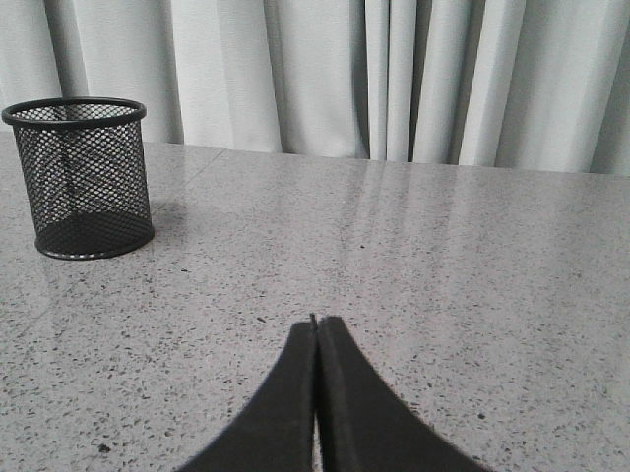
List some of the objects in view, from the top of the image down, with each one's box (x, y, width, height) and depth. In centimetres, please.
- white curtain: [0, 0, 630, 175]; 58.4 cm
- black mesh pen holder: [2, 97, 152, 163]; 31.2 cm

